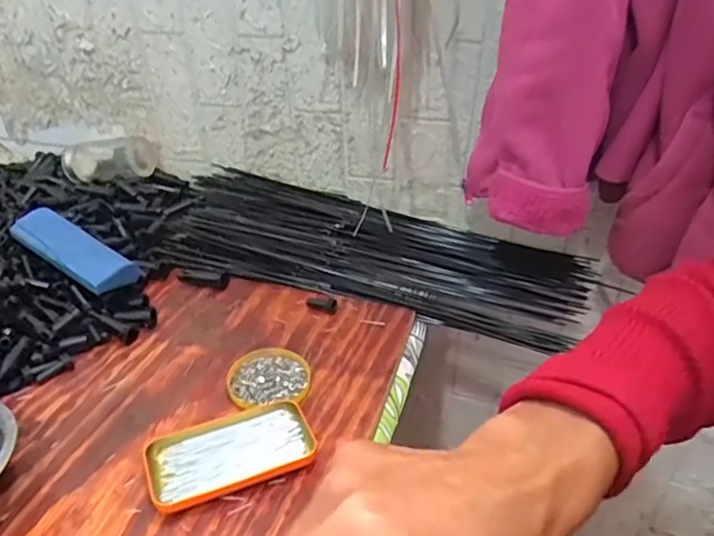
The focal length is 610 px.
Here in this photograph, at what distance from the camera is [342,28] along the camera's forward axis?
73.3 cm

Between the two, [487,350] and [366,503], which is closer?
[366,503]

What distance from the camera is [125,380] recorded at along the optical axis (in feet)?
2.100

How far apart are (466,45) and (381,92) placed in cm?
12.6

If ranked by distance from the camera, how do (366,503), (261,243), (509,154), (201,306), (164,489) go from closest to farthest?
(366,503) < (164,489) < (509,154) < (201,306) < (261,243)

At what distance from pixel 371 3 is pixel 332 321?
0.370 m

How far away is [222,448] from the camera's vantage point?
22.02 inches

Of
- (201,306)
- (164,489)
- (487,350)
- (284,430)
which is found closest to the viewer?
(164,489)

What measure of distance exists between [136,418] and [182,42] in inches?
22.55

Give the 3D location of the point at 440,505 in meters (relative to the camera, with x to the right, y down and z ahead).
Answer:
(0.030, 0.086, 0.220)

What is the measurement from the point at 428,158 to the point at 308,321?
30.5 cm

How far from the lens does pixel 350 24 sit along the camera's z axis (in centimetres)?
71.9

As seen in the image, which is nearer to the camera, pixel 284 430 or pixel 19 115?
pixel 284 430

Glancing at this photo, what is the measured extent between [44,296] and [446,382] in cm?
70.0

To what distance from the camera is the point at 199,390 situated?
62.8cm

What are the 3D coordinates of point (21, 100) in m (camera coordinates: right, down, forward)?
(-0.584, -0.292, 1.057)

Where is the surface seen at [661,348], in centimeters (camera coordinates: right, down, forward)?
(15.1, 4.0, 30.2)

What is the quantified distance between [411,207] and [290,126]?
8.67 inches

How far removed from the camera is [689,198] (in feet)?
2.035

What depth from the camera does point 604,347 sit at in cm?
31.3

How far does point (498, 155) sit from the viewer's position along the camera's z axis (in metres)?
0.705

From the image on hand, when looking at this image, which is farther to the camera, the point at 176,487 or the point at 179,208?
the point at 179,208

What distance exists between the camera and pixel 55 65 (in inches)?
39.01
